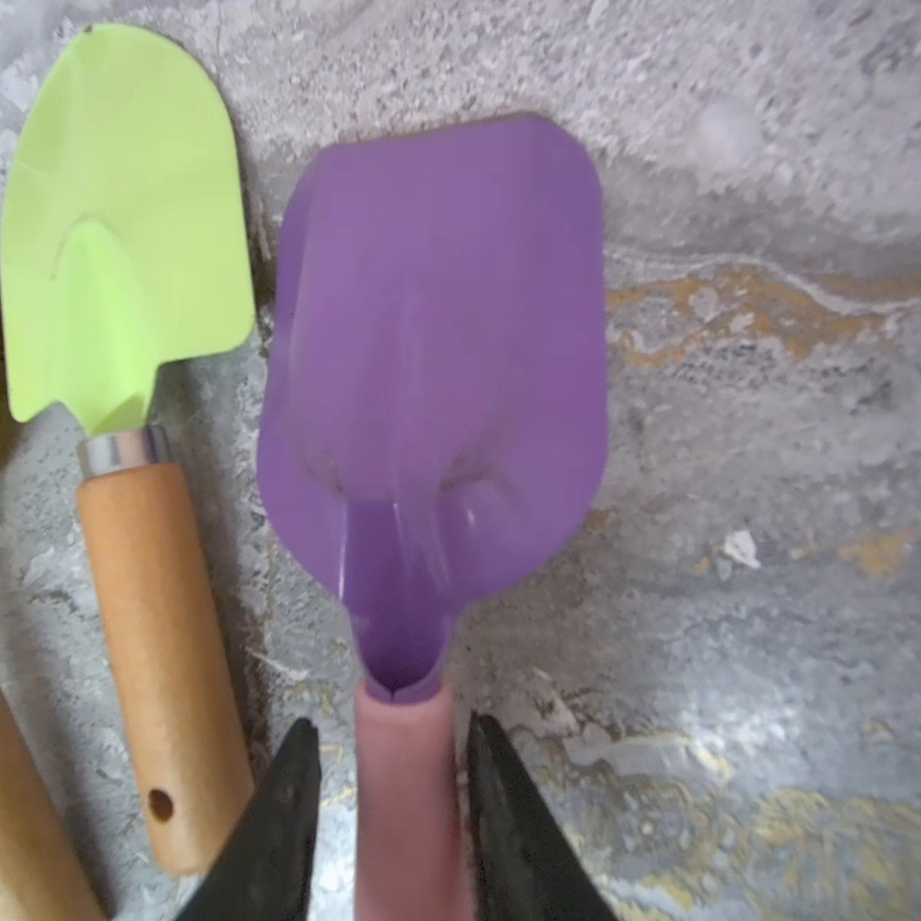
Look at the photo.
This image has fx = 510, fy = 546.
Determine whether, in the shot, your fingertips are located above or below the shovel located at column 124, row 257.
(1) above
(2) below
2
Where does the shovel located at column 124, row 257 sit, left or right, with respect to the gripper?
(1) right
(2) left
2
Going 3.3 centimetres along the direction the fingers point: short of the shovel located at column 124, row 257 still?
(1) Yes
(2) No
1
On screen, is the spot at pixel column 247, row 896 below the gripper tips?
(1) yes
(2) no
1
